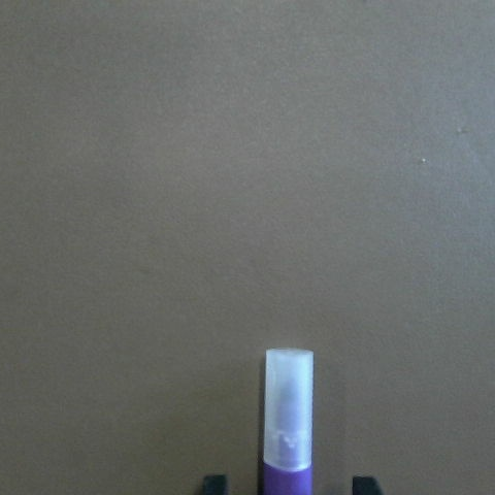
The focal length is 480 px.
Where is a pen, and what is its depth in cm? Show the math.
Pixel: (288, 469)
Edge pixels: (263, 421), (312, 421)
Size in pixels = 312 - 263 = 49 px
True size: about 1.6 cm
Distance = focal length * true size / size in pixels = 480 * 1.6 / 49 = 15.7 cm
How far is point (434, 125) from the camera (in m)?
0.181
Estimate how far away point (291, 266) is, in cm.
16.9
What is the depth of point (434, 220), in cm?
17.8
